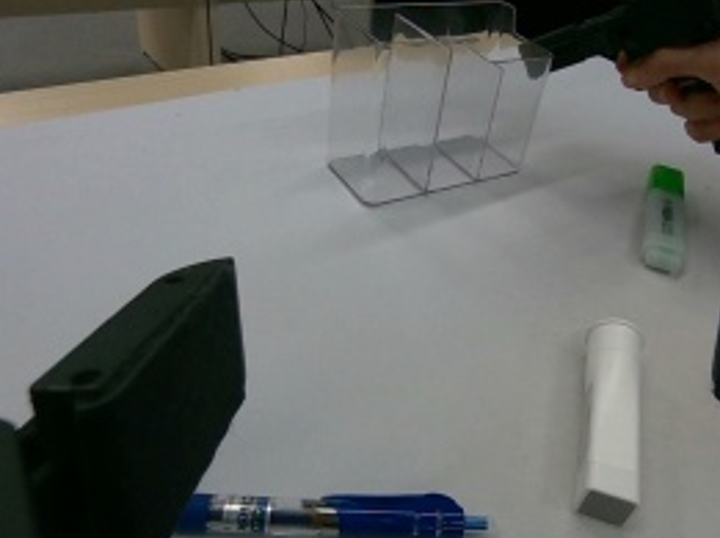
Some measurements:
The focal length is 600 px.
Question: Would the white tube near (611, 417) need a longer hook than the green-capped tube near (666, 216) to pull it in to the camera?
(A) yes (B) no
Answer: (B)

Question: Dragging the white tube near (611, 417) to the right in the image: toward the centre or away from the centre?
(A) away from the centre (B) toward the centre
Answer: (A)

Question: Pulling the white tube near (611, 417) to centre it in the picture: is the leading edge its right or left side?
(A) right (B) left
Answer: (B)

Question: Scrolling through this picture from its upper end, which of the green-capped tube near (666, 216) or the white tube near (611, 417) do you come across first?
(A) the white tube (B) the green-capped tube
Answer: (B)

